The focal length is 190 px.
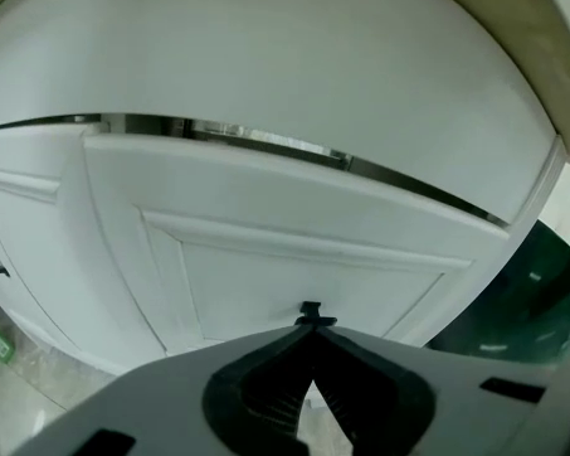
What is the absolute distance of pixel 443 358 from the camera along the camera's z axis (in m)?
0.050

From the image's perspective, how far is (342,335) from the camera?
0.280 ft

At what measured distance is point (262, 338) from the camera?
0.085 meters

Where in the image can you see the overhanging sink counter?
(283, 27)

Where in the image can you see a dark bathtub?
(540, 291)

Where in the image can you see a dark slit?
(220, 141)

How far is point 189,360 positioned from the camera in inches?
2.52

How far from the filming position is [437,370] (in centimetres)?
4.5
